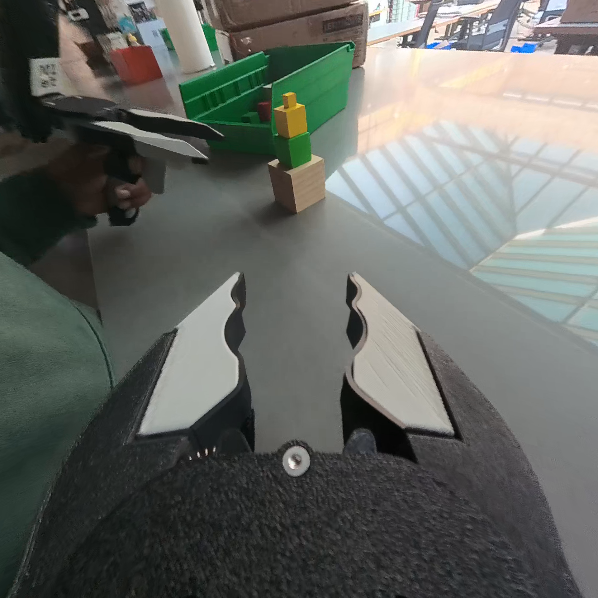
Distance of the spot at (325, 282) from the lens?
Approx. 9.7 inches
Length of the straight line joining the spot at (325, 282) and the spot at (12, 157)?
Approx. 185.5 inches
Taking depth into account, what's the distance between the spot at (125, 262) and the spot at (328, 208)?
Approx. 10.3 inches
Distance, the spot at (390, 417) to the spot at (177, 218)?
Approx. 15.2 inches
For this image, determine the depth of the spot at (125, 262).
Approx. 12.2 inches
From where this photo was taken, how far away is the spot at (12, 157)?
Approx. 117.9 inches
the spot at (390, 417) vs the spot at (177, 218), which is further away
The spot at (177, 218)
